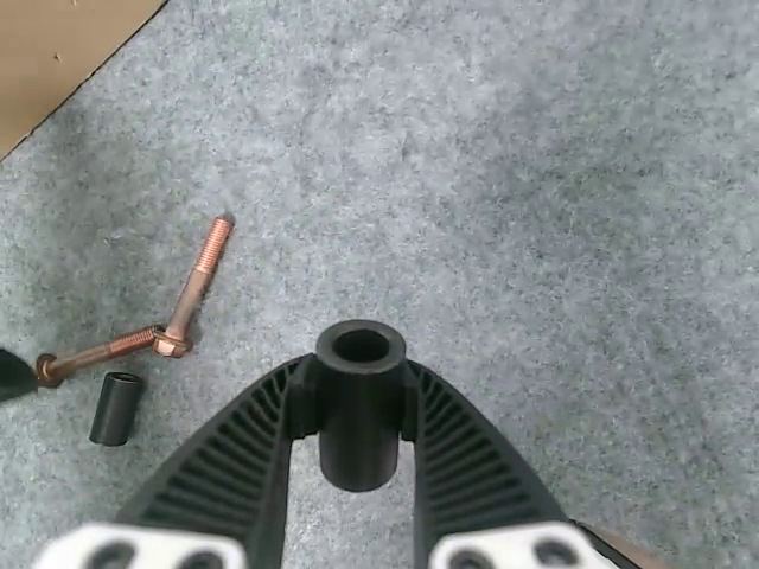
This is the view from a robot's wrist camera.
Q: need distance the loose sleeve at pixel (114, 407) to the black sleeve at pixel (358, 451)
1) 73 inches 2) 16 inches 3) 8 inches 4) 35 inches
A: 3)
